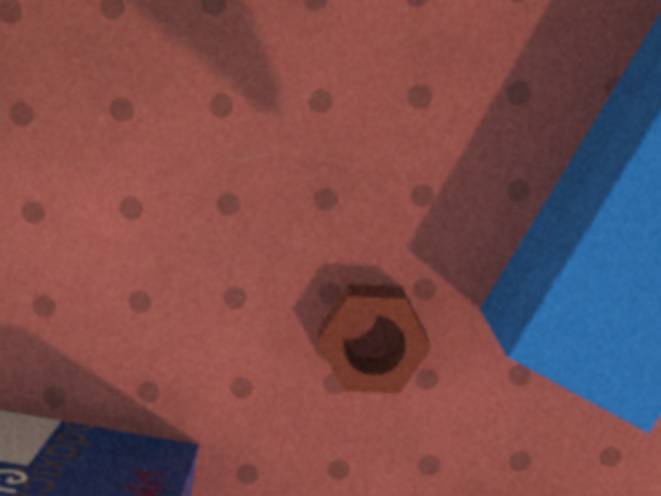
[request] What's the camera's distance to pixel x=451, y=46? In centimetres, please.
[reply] 23.1 centimetres.
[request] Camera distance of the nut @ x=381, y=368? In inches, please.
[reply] 9.5 inches.
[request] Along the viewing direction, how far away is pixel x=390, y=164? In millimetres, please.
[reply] 238 millimetres.
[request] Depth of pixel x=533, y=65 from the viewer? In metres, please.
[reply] 0.232 metres.
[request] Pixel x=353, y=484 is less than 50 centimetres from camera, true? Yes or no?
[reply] Yes.
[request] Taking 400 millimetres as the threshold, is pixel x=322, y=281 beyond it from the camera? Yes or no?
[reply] No.
